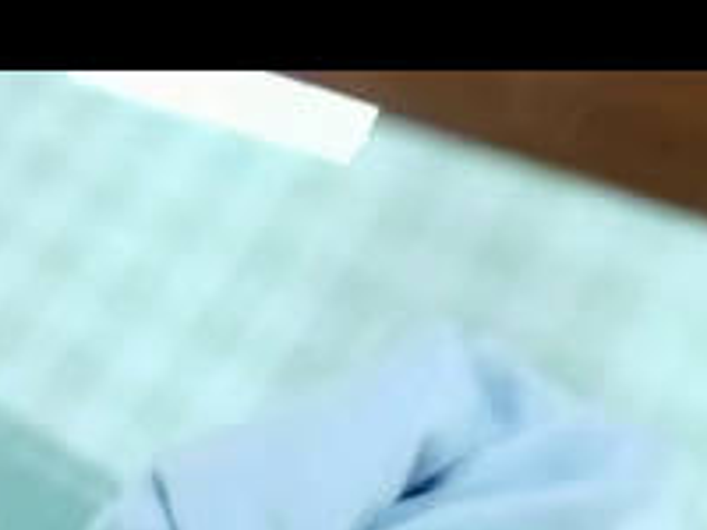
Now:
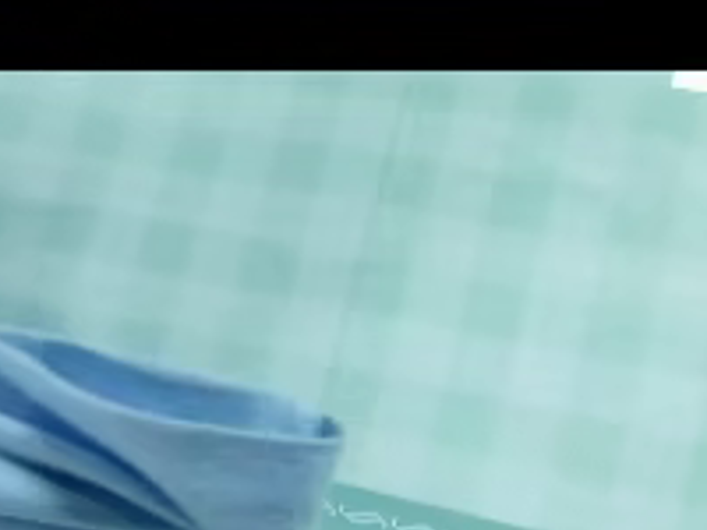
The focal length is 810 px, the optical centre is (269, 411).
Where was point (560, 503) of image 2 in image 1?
out of view
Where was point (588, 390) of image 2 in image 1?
out of view
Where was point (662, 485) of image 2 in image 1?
out of view
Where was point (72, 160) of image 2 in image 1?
[343, 316]
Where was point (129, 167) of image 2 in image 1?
[398, 341]
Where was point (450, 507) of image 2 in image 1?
out of view
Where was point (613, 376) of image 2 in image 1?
out of view
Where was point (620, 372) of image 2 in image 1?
out of view
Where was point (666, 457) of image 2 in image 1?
out of view
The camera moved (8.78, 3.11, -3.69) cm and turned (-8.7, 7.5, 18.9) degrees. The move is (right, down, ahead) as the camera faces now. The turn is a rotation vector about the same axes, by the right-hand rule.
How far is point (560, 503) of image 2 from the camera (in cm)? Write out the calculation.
In image 1: out of view, so can't triangulate
Depth by eye ≈ 51.5 cm
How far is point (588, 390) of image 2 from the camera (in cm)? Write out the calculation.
In image 1: out of view, so can't triangulate
Depth by eye ≈ 52.2 cm
